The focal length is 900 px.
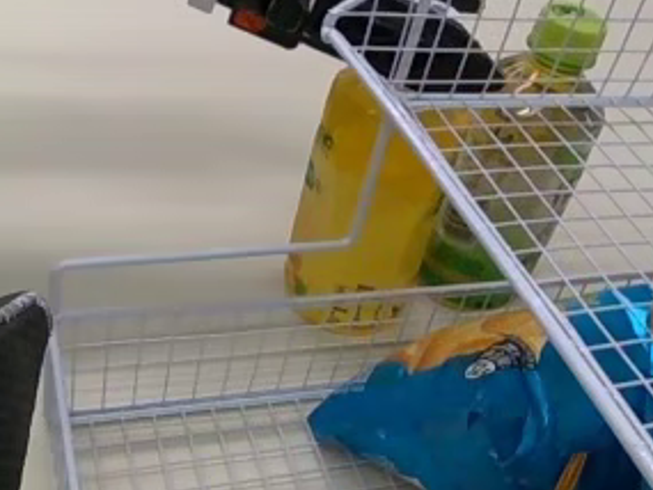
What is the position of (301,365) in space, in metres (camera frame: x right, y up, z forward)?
(-0.011, -0.052, 0.393)

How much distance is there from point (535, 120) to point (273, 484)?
0.590 ft

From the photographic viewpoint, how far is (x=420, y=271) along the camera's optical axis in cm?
42.7

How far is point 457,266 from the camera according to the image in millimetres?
417

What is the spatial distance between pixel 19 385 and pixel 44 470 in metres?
0.26

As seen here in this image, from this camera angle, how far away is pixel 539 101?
12.48 inches

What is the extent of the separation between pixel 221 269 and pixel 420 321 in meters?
0.10

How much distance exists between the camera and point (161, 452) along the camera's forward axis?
1.131ft

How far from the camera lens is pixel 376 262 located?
0.37m

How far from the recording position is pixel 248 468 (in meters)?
0.35

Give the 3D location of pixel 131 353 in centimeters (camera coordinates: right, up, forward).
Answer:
(-8.3, -4.6, 37.8)

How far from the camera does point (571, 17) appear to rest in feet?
1.20

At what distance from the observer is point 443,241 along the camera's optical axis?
413 millimetres

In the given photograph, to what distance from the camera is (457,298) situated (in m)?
0.43

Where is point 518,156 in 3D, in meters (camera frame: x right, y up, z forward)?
(0.081, 0.037, 0.381)
